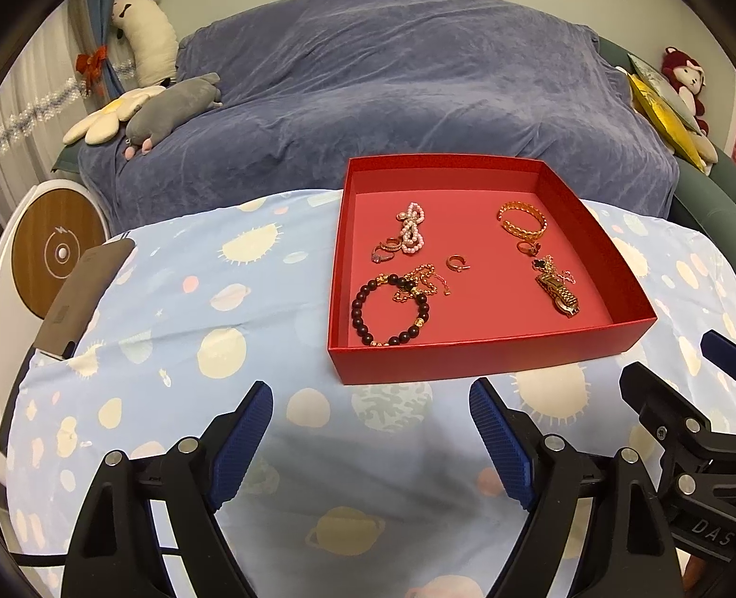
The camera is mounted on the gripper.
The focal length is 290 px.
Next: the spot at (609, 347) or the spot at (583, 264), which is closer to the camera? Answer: spot at (609, 347)
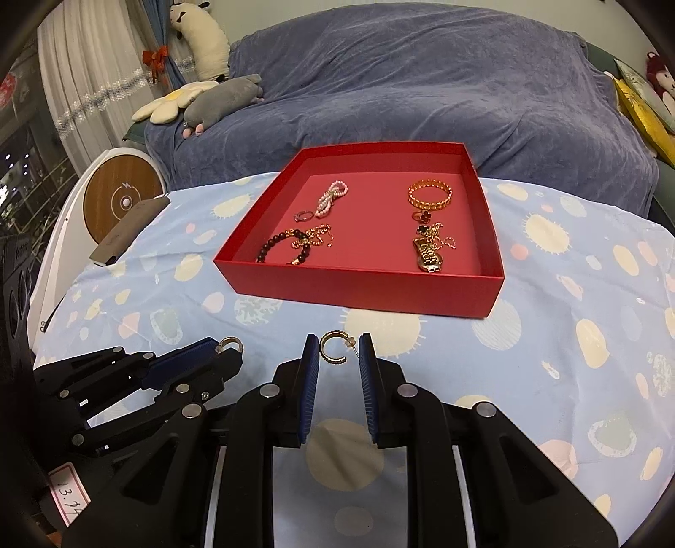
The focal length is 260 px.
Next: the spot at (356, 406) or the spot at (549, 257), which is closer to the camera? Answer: spot at (356, 406)
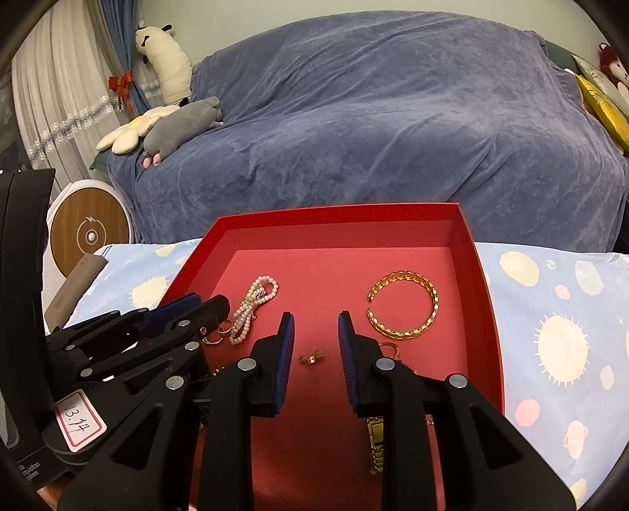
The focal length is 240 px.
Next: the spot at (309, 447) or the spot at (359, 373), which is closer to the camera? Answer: spot at (359, 373)
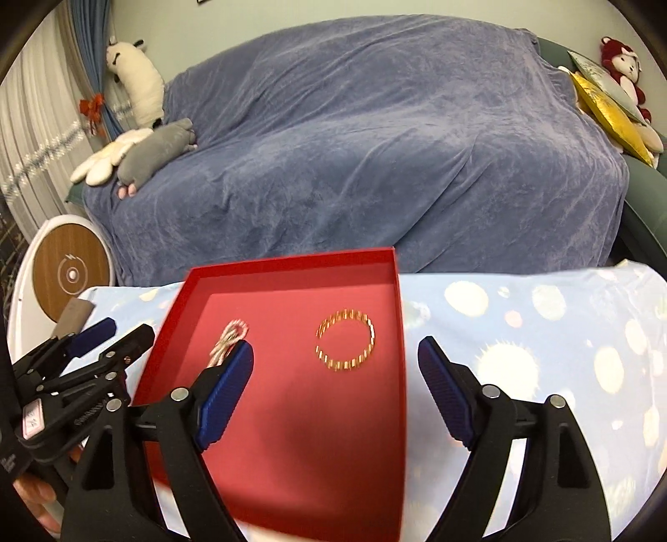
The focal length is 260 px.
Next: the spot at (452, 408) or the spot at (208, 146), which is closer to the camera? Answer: spot at (452, 408)
